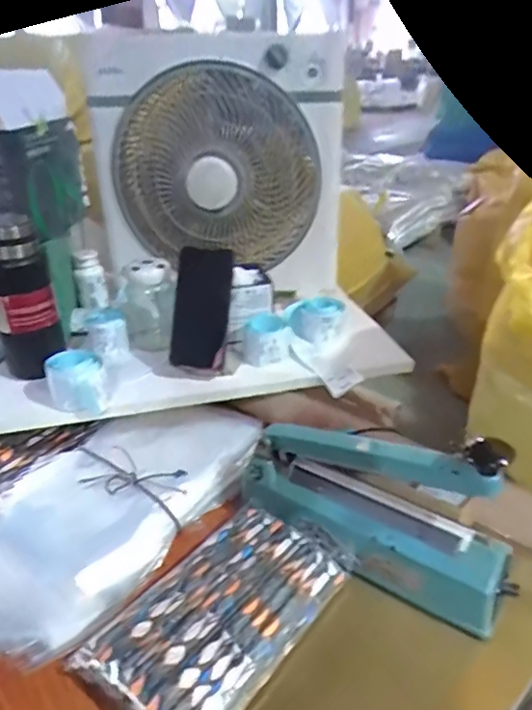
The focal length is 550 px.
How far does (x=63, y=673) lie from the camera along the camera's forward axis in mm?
514

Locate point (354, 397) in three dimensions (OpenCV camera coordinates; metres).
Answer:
(0.120, 0.058, 0.748)

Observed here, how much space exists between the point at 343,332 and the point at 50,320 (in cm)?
41.5

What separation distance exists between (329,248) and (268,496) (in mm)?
437

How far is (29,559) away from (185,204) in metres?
0.55

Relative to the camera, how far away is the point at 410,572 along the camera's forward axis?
0.56m

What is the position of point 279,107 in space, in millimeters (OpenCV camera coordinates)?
(21, -365, 812)

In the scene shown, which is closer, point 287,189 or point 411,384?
point 287,189

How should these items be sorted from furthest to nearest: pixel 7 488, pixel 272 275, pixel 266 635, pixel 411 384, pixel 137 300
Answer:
pixel 411 384 → pixel 272 275 → pixel 137 300 → pixel 7 488 → pixel 266 635

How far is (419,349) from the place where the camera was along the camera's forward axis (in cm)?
200.3

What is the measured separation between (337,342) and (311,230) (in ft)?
0.64

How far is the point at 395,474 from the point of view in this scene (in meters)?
0.56

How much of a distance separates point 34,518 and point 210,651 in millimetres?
261

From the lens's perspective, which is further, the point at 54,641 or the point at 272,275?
the point at 272,275

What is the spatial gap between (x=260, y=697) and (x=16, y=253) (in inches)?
21.99

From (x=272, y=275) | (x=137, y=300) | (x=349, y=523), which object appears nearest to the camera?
(x=349, y=523)

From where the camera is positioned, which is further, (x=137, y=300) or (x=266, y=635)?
(x=137, y=300)

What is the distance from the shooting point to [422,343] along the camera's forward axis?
2.00 metres

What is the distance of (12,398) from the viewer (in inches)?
28.18

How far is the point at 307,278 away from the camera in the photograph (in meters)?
0.92

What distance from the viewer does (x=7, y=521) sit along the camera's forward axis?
63.4cm

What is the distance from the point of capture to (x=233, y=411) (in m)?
0.80

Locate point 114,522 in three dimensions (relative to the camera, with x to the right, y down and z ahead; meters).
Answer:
(-0.174, 0.192, 0.631)
